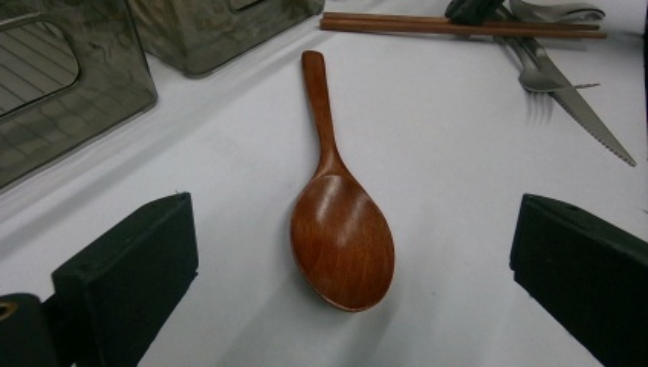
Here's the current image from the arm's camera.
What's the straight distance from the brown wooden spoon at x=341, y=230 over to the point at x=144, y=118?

5.1 in

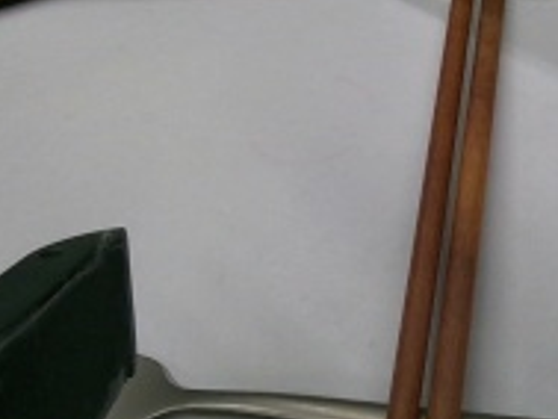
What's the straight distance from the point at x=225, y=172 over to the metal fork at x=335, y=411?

3.2 in

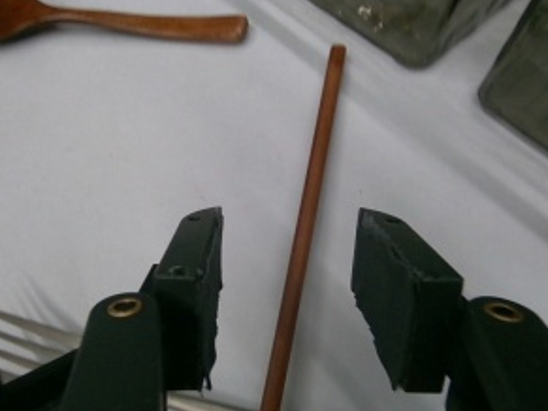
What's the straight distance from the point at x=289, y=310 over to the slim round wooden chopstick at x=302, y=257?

0.8 in

